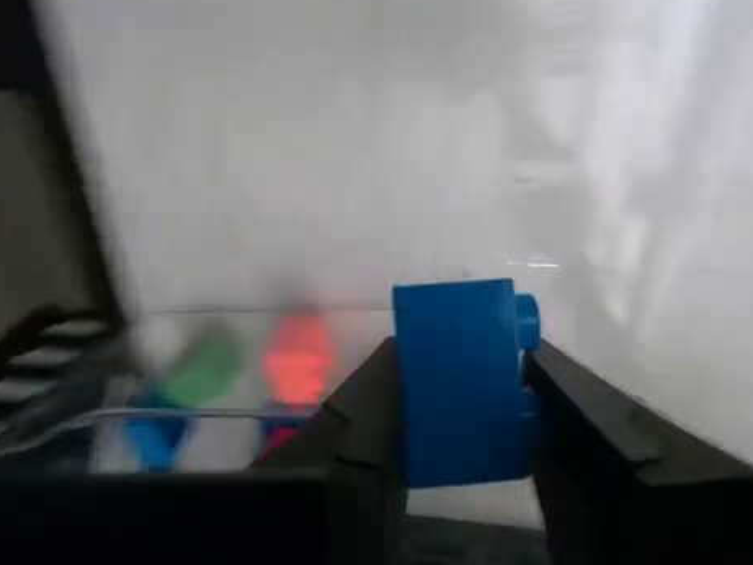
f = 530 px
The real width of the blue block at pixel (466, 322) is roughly 1.8cm.
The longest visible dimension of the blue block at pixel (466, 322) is 3.0cm.
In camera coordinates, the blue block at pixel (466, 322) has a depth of 8.1cm.
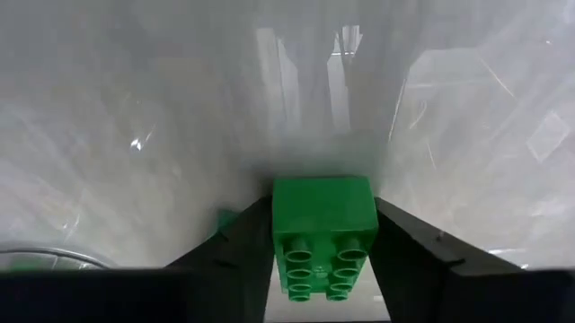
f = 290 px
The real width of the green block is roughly 3.1cm.
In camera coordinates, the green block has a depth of 9.2cm.
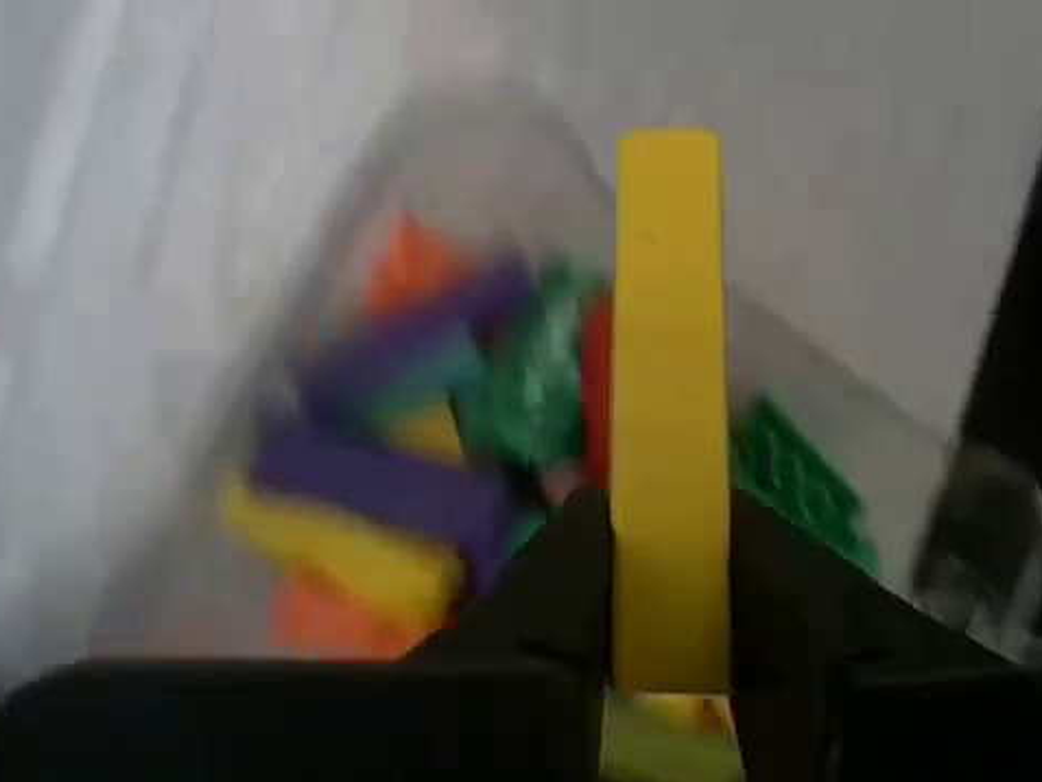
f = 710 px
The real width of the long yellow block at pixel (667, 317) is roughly 1.4cm.
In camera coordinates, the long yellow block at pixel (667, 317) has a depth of 9.0cm.
